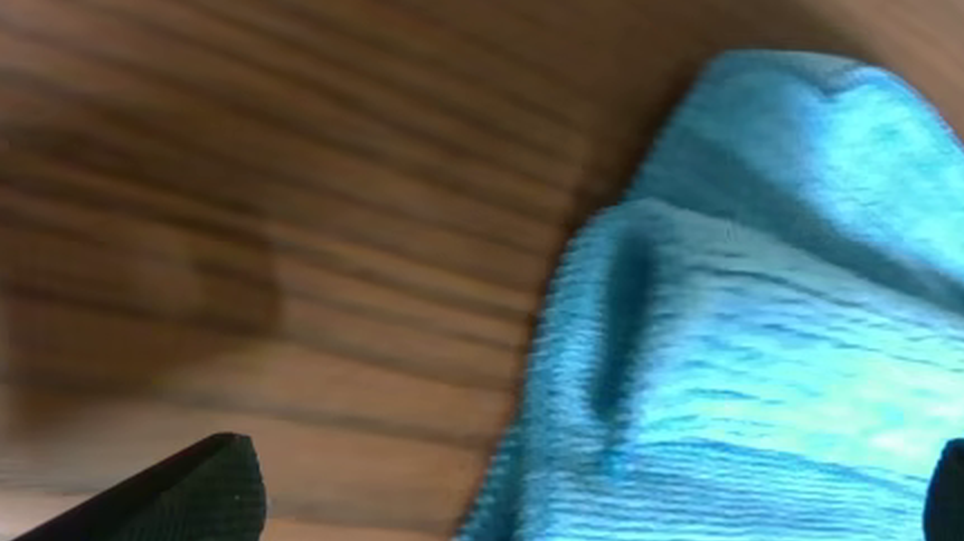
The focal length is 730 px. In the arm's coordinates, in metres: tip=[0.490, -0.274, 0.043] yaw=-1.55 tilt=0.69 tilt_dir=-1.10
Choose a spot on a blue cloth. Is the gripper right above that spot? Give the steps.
Blue cloth: at (821, 314)
Spot straight below the gripper: (423, 360)
Gap right in the image: about 0.080 m
Gap up in the image: about 0.001 m
Image right, in the arm's axes = (cos(yaw), sin(yaw)) = (cos(-1.55), sin(-1.55)) = (0.021, -1.000)
Image up, in the arm's axes = (-sin(yaw), cos(yaw)) = (1.000, 0.021)
Move = gap right * image right + gap up * image up = 0.080 * (0.021, -1.000) + 0.001 * (1.000, 0.021) = (0.003, -0.080) m
Target = tip + move = (0.490, -0.274) + (0.003, -0.080) = (0.493, -0.354) m
Length of the move = sqrt(0.003^2 + (-0.080)^2) = 0.080 m
Lined up (within 0.02 m)? 0.080 >= 0.02, so no
